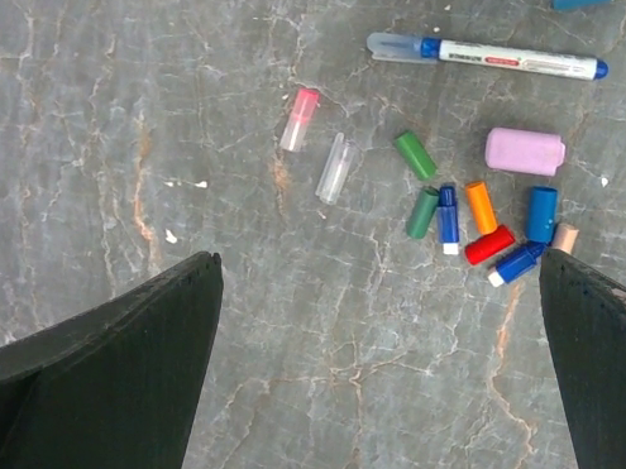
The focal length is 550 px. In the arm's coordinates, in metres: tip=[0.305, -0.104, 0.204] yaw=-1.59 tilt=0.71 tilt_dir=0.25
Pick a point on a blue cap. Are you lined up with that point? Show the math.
Blue cap: at (543, 196)
Spot straight below the gripper: (453, 161)
Offset right in the picture ~ 0.053 m
Offset up in the picture ~ -0.018 m
Picture right, in the arm's axes = (cos(yaw), sin(yaw)) = (cos(-1.59), sin(-1.59)) = (-0.019, -1.000)
Picture up, in the arm's axes = (-sin(yaw), cos(yaw)) = (1.000, -0.019)
Move = offset right * picture right + offset up * picture up = 0.053 * (-0.019, -1.000) + (-0.018) * (1.000, -0.019) = (-0.019, -0.053) m
Target = tip + move = (0.305, -0.104) + (-0.019, -0.053) = (0.286, -0.157) m
Length of the move = sqrt((-0.019)**2 + (-0.053)**2) = 0.056 m
Lined up (within 0.02 m)? 0.056 >= 0.02, so no
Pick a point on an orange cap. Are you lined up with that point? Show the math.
Orange cap: at (478, 200)
Spot straight below the gripper: (453, 161)
Offset right in the picture ~ 0.016 m
Offset up in the picture ~ -0.022 m
Picture right, in the arm's axes = (cos(yaw), sin(yaw)) = (cos(-1.59), sin(-1.59)) = (-0.019, -1.000)
Picture up, in the arm's axes = (-sin(yaw), cos(yaw)) = (1.000, -0.019)
Move = offset right * picture right + offset up * picture up = 0.016 * (-0.019, -1.000) + (-0.022) * (1.000, -0.019) = (-0.022, -0.016) m
Target = tip + move = (0.305, -0.104) + (-0.022, -0.016) = (0.283, -0.120) m
Length of the move = sqrt((-0.022)**2 + (-0.016)**2) = 0.027 m
Lined up (within 0.02 m)? 0.027 >= 0.02, so no
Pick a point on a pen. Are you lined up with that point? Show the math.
Pen: at (401, 48)
Spot straight below the gripper: (453, 161)
Offset right in the picture ~ -0.029 m
Offset up in the picture ~ 0.066 m
Picture right, in the arm's axes = (cos(yaw), sin(yaw)) = (cos(-1.59), sin(-1.59)) = (-0.019, -1.000)
Picture up, in the arm's axes = (-sin(yaw), cos(yaw)) = (1.000, -0.019)
Move = offset right * picture right + offset up * picture up = -0.029 * (-0.019, -1.000) + 0.066 * (1.000, -0.019) = (0.067, 0.028) m
Target = tip + move = (0.305, -0.104) + (0.067, 0.028) = (0.372, -0.076) m
Length of the move = sqrt(0.067**2 + 0.028**2) = 0.073 m
Lined up (within 0.02 m)? 0.073 >= 0.02, so no
